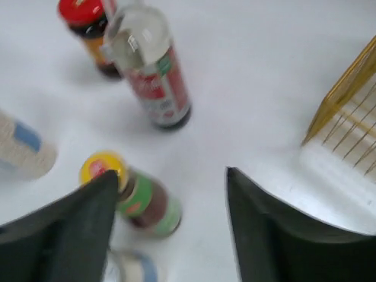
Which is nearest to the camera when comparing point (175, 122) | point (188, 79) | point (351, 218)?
point (351, 218)

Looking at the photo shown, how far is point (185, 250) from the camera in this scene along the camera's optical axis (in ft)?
1.186

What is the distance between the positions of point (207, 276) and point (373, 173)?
232 millimetres

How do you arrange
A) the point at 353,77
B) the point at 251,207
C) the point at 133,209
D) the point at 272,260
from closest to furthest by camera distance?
the point at 272,260
the point at 251,207
the point at 133,209
the point at 353,77

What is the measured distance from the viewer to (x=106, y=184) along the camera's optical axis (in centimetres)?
12.7

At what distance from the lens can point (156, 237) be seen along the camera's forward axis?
0.372 m

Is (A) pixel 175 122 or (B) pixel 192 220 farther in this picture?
(A) pixel 175 122

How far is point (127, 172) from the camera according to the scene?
21.5 centimetres

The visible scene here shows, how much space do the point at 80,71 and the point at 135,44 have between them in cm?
26.0

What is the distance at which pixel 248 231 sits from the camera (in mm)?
97

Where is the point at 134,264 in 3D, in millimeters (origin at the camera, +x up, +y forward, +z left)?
(-104, 253, 45)

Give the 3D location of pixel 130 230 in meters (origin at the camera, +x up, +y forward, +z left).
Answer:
(-0.112, 0.380, 0.073)

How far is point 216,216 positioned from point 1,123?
271 mm

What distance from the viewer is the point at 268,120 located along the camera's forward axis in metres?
0.412

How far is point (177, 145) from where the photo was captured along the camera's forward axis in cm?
41.6

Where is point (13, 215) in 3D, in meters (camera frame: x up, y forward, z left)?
(-0.104, 0.413, 0.242)

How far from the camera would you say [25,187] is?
427 mm

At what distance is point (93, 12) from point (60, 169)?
22.0 cm

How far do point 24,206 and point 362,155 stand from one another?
0.451 m

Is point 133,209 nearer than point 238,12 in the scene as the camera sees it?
Yes

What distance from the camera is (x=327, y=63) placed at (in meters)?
0.433

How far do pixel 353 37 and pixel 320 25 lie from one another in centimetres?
5.1

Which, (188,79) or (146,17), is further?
(188,79)
